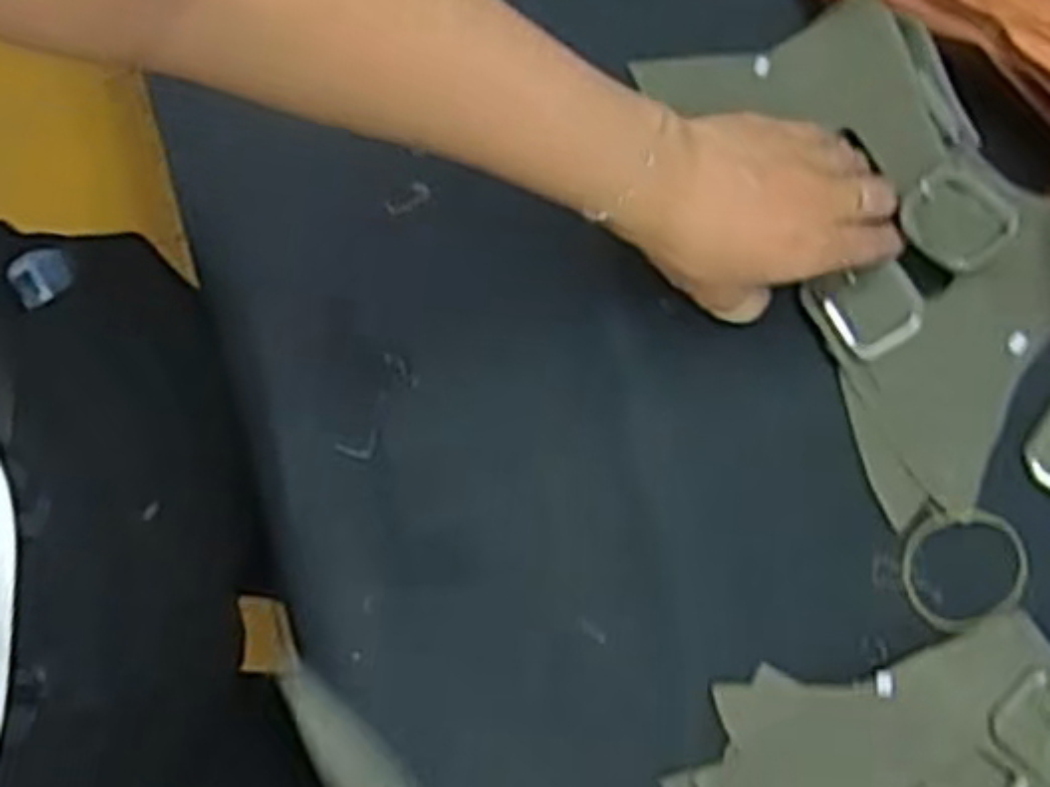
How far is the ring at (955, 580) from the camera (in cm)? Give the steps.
Opposite edges: (897, 572), (1029, 572)
Physical size ≈ 5.8 cm
Size in the image = 1029 - 897 = 132 px
Focal length ≈ 1270 px
Distance = focal length · physical size / size in the image = 1270 · 5.8 / 132 = 55.8 cm
